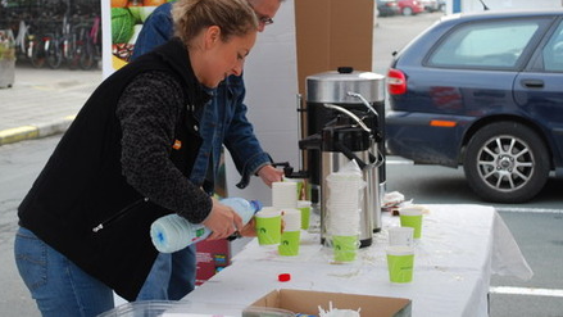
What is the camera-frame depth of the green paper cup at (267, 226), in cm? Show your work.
Opposite edges: (268, 207), (268, 246)
True span parallel to the image plane ≈ 13.7 cm
Span in pixels = 246 - 207 = 39 px
Focal length ≈ 950 px
Distance from the camera = focal length · true span / span in pixels = 950 · 13.7 / 39 = 333.7 cm
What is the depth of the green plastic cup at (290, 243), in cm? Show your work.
Opposite edges: (289, 231), (289, 256)
True span parallel to the image plane ≈ 8.9 cm
Span in pixels = 256 - 231 = 25 px
Distance from the camera = focal length · true span / span in pixels = 950 · 8.9 / 25 = 338.2 cm
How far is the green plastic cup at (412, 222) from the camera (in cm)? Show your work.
Opposite edges: (414, 205), (414, 239)
True span parallel to the image plane ≈ 13.0 cm
Span in pixels = 239 - 205 = 34 px
Distance from the camera = focal length · true span / span in pixels = 950 · 13.0 / 34 = 363.2 cm
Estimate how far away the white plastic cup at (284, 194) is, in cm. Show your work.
Opposite edges: (284, 180), (284, 209)
True span parallel to the image plane ≈ 11.6 cm
Span in pixels = 209 - 180 = 29 px
Distance from the camera = focal length · true span / span in pixels = 950 · 11.6 / 29 = 380.0 cm
